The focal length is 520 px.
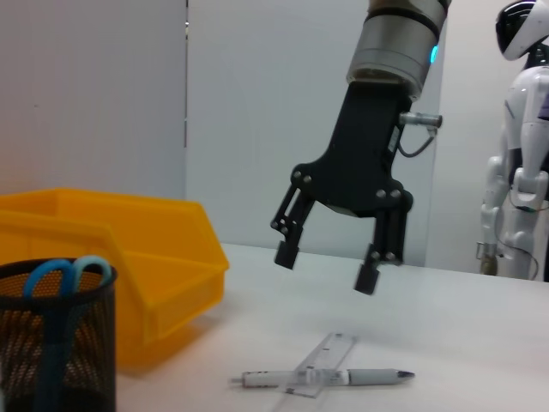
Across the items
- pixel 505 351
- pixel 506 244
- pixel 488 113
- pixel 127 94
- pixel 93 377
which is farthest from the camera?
pixel 488 113

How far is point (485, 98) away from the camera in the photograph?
229.9 centimetres

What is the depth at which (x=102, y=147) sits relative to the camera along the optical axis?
0.673 metres

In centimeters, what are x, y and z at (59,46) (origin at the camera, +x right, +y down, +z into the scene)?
(-23.3, -18.0, 58.7)

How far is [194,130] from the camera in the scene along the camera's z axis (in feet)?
2.861

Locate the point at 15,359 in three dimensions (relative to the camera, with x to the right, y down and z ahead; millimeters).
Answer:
(-142, 85, 296)

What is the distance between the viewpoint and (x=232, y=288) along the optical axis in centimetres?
64.2

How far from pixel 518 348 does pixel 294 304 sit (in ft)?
0.749

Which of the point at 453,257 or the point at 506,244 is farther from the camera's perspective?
the point at 453,257

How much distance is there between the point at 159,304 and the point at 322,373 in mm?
140

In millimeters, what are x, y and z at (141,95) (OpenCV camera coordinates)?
(-180, -160, 746)

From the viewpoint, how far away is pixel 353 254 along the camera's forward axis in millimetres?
816

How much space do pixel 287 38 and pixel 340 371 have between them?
0.554 metres

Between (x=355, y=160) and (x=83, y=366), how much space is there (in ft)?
0.783

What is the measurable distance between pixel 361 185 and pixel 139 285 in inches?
7.29

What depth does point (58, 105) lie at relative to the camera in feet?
1.950

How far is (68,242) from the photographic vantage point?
42.1 centimetres

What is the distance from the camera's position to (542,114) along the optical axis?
5.920ft

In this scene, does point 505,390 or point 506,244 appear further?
point 506,244

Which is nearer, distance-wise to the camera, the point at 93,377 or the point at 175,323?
the point at 93,377

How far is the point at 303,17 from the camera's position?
2.619 feet

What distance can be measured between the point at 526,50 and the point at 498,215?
633 millimetres

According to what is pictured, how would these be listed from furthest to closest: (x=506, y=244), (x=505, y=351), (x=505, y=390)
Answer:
(x=506, y=244), (x=505, y=351), (x=505, y=390)
